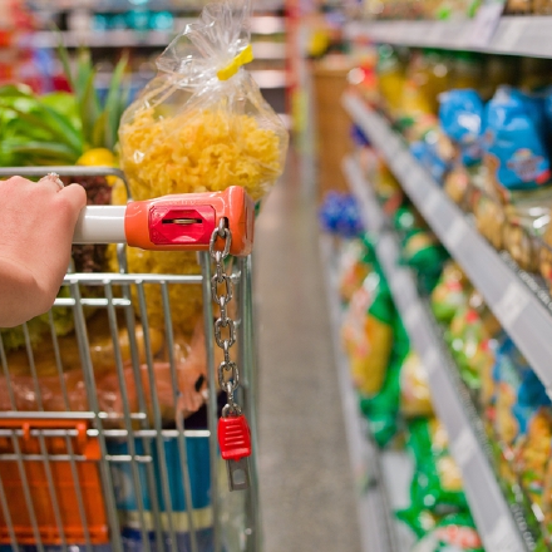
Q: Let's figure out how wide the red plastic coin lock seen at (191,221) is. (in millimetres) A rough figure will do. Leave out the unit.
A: 41
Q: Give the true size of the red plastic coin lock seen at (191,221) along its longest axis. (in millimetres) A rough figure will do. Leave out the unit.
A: 93
